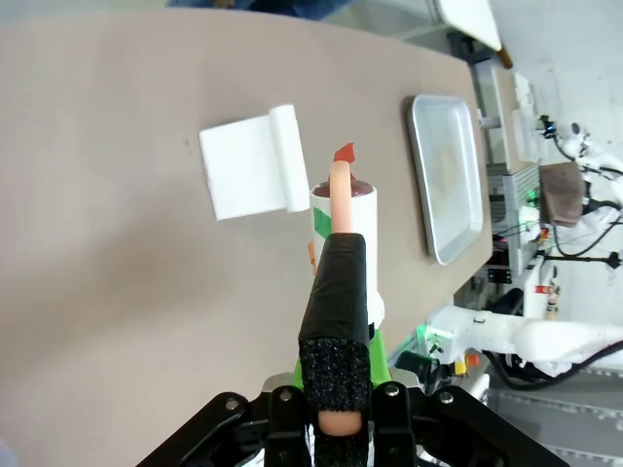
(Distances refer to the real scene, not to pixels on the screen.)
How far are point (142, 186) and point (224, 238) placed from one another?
0.115 metres

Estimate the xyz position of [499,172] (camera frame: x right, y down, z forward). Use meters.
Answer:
(1.080, -0.378, 1.809)

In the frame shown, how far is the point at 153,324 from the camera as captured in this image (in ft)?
1.148

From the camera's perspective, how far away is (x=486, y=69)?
2.924 meters

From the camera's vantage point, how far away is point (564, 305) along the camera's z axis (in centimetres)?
297.4

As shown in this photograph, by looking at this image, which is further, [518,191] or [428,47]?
[428,47]

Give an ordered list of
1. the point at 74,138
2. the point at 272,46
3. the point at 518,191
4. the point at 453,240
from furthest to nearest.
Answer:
the point at 518,191
the point at 453,240
the point at 272,46
the point at 74,138

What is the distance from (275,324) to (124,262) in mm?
217

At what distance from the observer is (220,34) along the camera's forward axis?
1.259ft

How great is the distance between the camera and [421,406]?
96 millimetres

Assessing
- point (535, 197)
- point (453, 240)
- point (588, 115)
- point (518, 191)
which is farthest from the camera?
point (588, 115)

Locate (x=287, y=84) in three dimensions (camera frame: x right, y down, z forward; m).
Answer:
(-0.033, -0.215, 0.459)

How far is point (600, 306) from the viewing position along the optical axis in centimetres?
267.5

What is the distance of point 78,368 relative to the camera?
0.955ft

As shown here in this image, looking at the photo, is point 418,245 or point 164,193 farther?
point 418,245

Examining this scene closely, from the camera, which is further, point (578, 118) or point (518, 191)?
point (578, 118)

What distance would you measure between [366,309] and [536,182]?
8.703 feet

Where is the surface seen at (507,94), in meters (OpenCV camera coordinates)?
(1.130, -0.828, 1.705)

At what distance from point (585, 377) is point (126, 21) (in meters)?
4.537

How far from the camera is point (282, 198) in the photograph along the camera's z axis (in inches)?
14.77

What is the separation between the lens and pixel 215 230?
39.9 cm

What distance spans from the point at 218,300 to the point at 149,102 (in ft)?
0.782

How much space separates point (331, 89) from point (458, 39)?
318.3 centimetres
